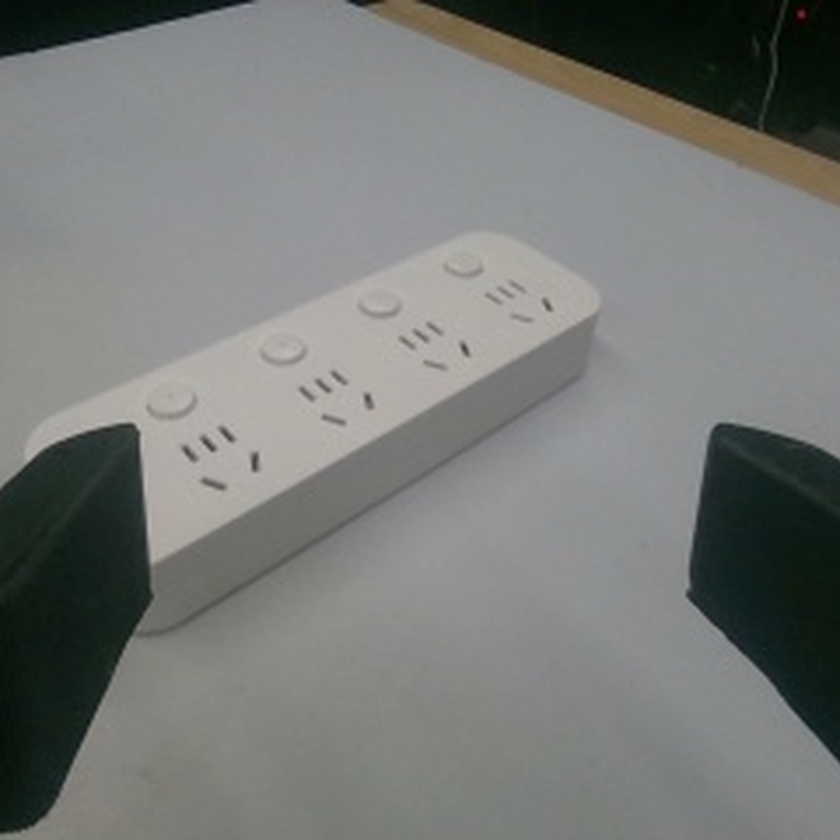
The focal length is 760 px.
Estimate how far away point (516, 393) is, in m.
0.263
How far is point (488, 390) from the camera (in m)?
0.250
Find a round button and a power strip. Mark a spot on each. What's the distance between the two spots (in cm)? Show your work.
Round button: pixel (173, 397), depth ≈ 22.9 cm
Power strip: pixel (323, 407), depth ≈ 23.0 cm
Gap across the image ≈ 4.5 cm
Depth gap = 23.0 - 22.9 = 0.1 cm
Straight-line distance = √(gap across the image² + depth gap²) = √(4.5² + 0.1²) = 4.5 cm
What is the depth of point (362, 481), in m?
0.230
